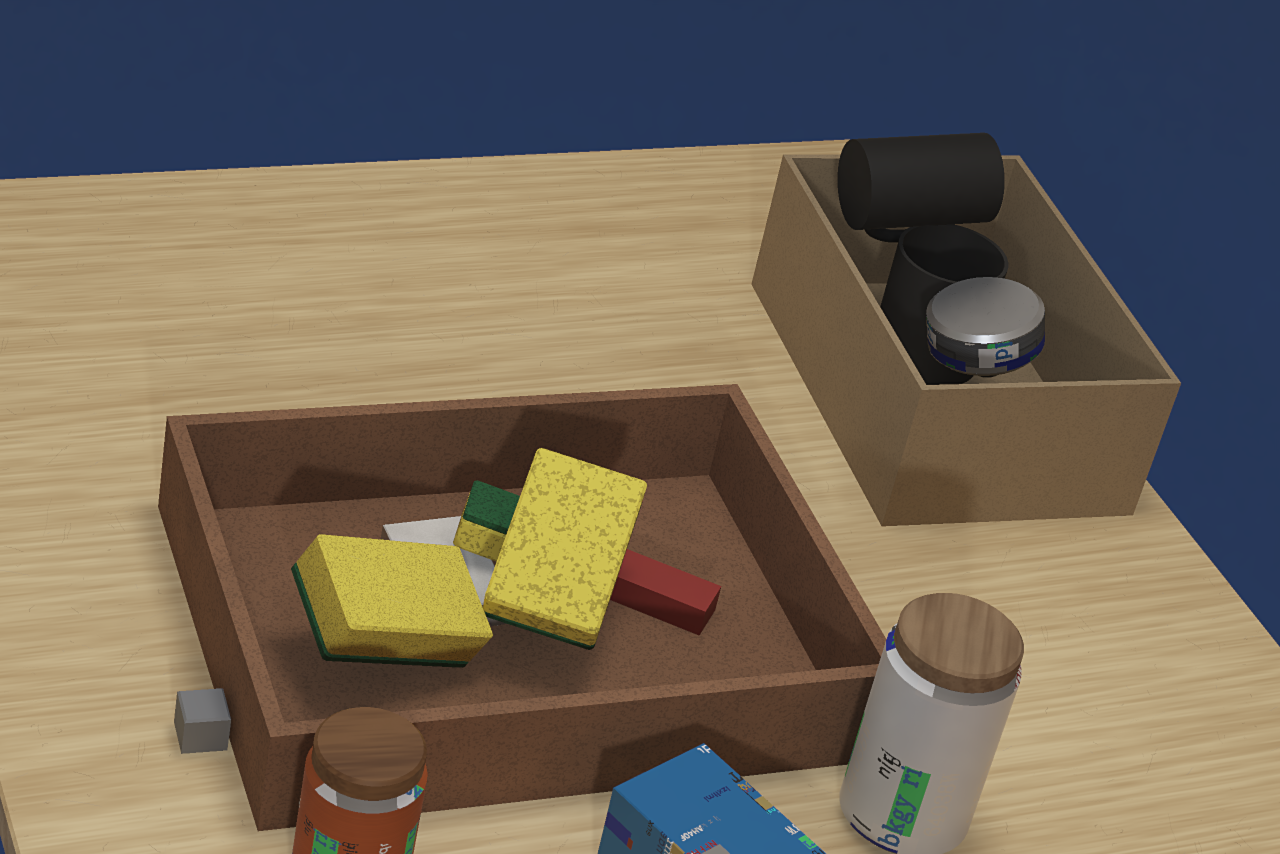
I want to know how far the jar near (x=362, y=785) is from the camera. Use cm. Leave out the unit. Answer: 149
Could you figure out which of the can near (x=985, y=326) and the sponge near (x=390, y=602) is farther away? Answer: can
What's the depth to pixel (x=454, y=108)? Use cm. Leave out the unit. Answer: 415
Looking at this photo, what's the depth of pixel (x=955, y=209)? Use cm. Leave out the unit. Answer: 202
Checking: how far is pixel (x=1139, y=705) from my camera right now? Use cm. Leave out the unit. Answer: 182
